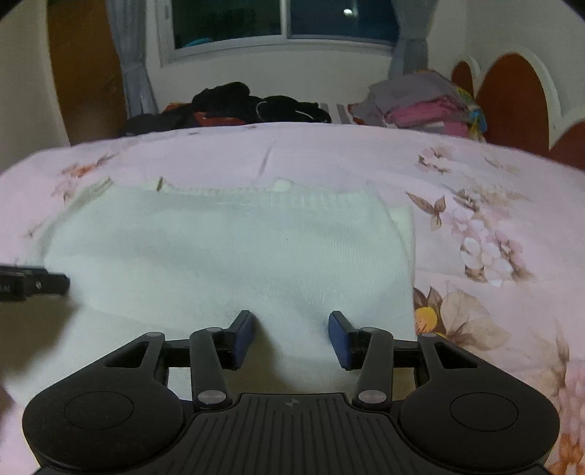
> Pick the farther one: pixel [110, 97] or pixel [390, 289]. Reply in plain English.
That's pixel [110, 97].
> Distance from camera to pixel [257, 60] minus distance to pixel [385, 347]: what is it? Reply in plain English.
It's 1414 millimetres farther away.
> I need to know: is pixel [272, 90] nearer the camera than pixel [176, 309] is?
no
> Estimate how far from the lens pixel [419, 320] is. Reply in plain English.
173 millimetres.
